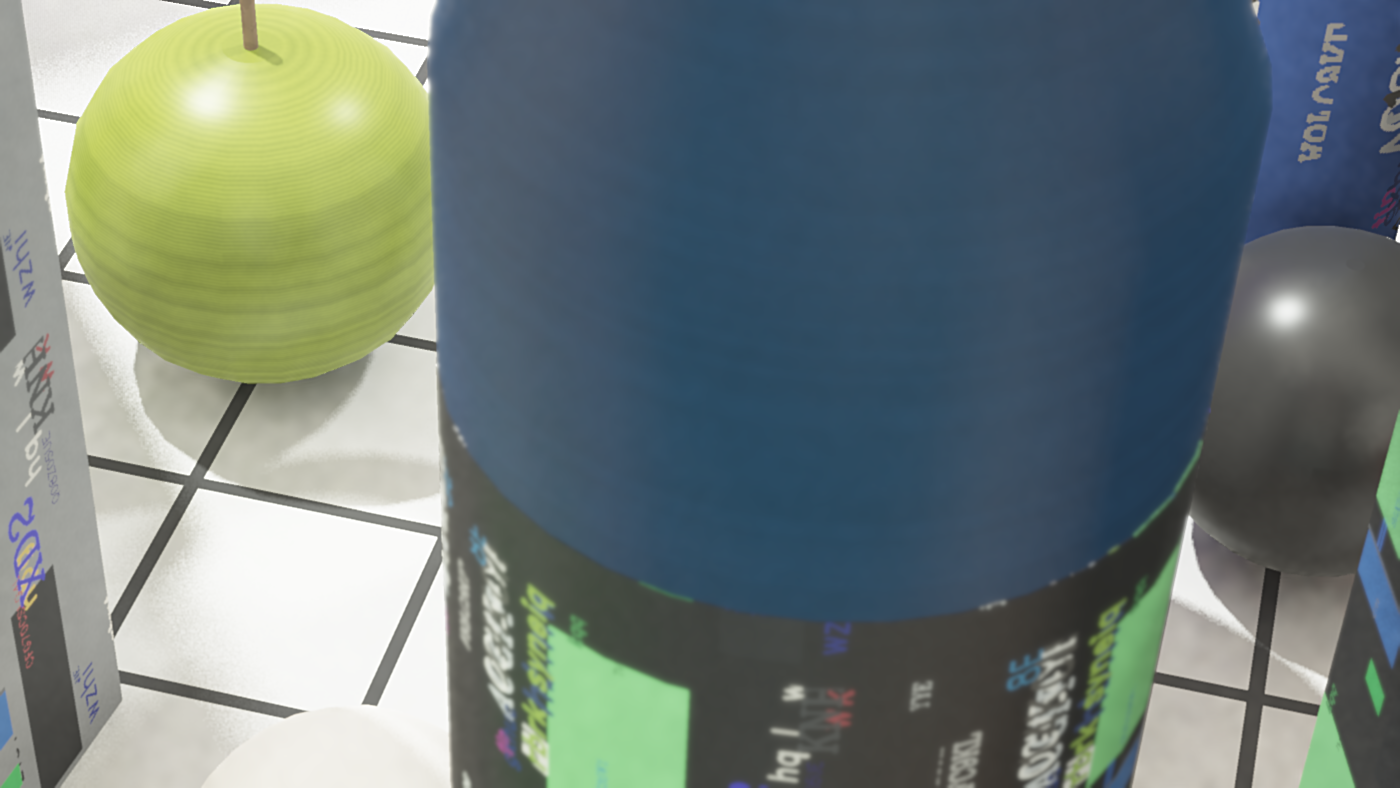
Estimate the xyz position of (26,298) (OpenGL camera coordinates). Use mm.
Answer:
(-89, 13, -378)

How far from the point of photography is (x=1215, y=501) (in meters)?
0.450

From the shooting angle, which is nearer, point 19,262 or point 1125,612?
point 1125,612

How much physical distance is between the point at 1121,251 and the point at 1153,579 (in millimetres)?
50

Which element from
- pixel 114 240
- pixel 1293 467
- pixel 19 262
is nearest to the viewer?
pixel 19 262

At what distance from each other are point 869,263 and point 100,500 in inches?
10.79

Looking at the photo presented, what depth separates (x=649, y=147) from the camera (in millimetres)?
229

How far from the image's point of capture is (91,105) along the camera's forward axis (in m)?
0.476

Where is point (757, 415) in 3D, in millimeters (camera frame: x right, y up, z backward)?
(5, -2, -238)

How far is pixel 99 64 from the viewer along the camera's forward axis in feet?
1.866

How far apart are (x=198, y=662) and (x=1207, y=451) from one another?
0.162 metres

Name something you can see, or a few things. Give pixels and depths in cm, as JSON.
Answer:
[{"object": "ball", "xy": [1303, 400], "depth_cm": 43.6}]

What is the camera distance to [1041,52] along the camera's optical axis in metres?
0.225

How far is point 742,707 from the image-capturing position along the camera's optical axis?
26.1 cm

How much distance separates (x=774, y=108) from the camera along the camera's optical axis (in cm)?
22.5

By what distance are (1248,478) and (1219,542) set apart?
26 millimetres

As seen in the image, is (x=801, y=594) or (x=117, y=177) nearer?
(x=801, y=594)

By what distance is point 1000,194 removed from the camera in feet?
0.747
